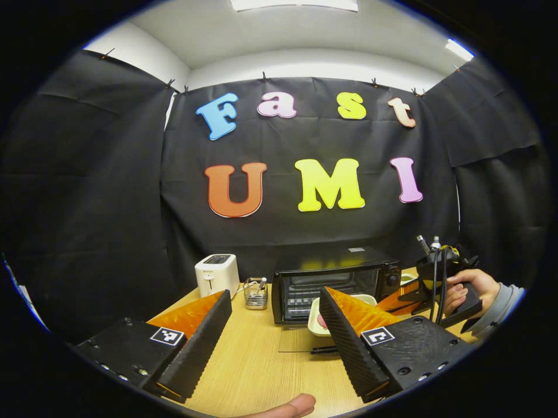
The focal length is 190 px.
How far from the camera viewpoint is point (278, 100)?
2.997 ft

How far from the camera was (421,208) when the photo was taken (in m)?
0.80

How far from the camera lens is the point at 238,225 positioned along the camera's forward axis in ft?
2.74

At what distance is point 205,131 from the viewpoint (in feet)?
2.93

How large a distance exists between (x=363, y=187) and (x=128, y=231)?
1107 mm

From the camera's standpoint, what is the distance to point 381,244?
2.594ft

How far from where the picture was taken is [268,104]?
91.1cm

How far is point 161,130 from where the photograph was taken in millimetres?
754

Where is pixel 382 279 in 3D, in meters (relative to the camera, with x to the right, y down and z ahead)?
(0.250, 0.191, 0.367)

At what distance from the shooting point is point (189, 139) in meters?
0.86

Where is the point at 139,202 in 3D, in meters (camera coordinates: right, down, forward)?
(-0.617, -0.035, 0.657)

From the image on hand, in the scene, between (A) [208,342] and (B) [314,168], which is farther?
(B) [314,168]

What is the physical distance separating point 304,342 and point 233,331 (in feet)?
0.60

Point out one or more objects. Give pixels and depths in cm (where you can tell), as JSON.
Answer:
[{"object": "white toaster", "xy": [217, 274], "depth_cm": 52.6}, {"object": "tray", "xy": [312, 320]}, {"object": "black electric oven", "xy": [335, 282], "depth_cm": 57.7}, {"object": "small wire holder", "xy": [256, 292]}]

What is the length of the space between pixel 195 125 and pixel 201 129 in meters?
0.06

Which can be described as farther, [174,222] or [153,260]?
[174,222]

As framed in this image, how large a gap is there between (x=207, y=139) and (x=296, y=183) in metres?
0.56

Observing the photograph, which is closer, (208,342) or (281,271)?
(208,342)
